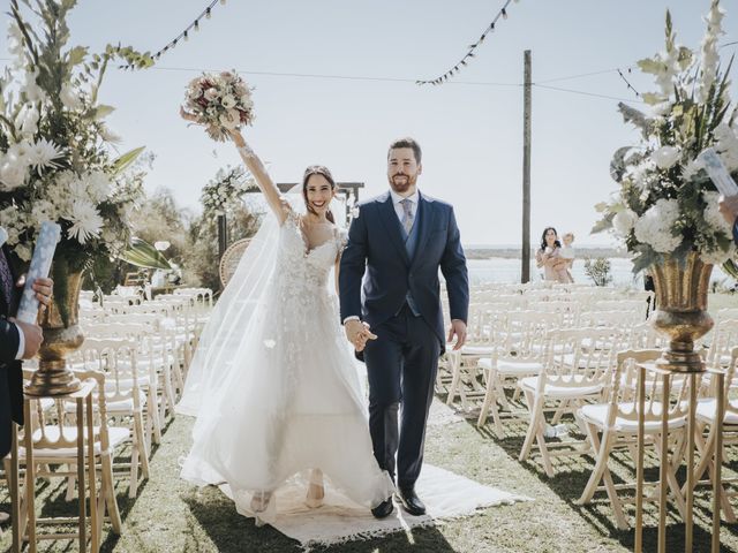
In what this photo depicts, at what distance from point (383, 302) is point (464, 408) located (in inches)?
124

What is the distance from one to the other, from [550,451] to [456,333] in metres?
1.77

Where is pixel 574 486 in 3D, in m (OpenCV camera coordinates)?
(1.45, 1.48, 4.53)

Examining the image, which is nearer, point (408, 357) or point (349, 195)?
point (408, 357)

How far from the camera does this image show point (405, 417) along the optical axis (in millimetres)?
4078

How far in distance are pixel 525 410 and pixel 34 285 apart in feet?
17.5

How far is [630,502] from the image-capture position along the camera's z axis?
3.88 meters

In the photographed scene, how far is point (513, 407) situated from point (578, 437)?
1034 mm

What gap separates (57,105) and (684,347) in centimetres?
274

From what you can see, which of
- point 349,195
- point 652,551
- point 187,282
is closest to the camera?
point 652,551

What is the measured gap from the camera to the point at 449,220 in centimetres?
418

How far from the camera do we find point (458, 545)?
11.7ft

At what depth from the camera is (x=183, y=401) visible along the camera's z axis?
4.66 m

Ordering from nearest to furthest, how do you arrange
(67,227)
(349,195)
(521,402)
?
(67,227)
(521,402)
(349,195)

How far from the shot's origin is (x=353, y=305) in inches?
155

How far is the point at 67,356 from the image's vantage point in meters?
2.64

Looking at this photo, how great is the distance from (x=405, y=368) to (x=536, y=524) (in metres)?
1.21

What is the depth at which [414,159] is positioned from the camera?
4.08 meters

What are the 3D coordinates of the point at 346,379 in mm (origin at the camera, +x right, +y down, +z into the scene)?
(-143, 658, 4102)

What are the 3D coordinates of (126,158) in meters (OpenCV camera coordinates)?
(-1.04, -0.51, 2.76)

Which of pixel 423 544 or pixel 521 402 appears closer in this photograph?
pixel 423 544

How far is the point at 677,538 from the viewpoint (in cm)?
369

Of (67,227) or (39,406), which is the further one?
(39,406)
